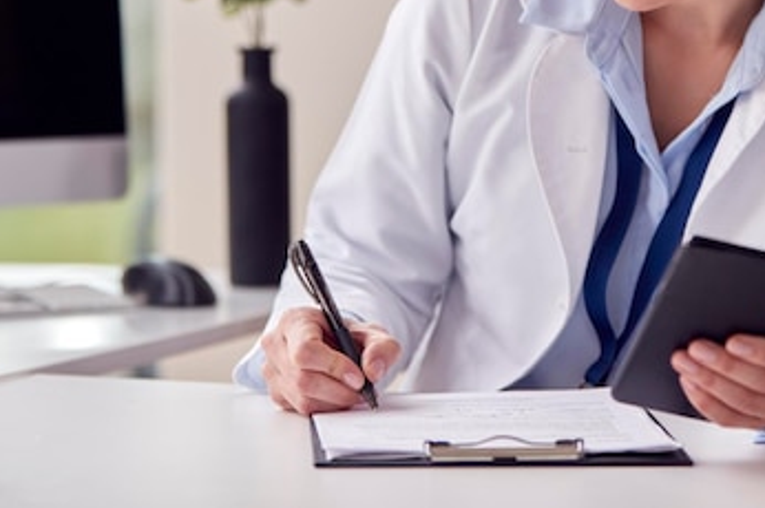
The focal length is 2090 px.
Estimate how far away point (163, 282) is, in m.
2.234
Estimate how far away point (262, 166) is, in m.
2.389
